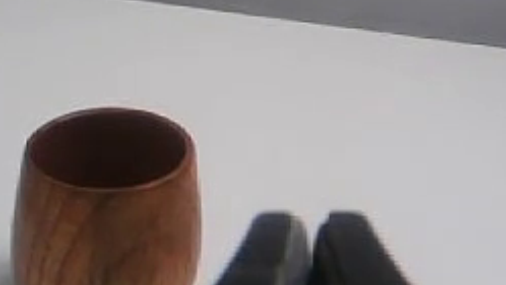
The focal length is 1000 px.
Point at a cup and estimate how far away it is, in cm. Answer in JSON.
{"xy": [102, 226], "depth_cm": 36.2}
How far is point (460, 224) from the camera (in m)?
0.506
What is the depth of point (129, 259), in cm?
36.8
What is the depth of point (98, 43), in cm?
66.3
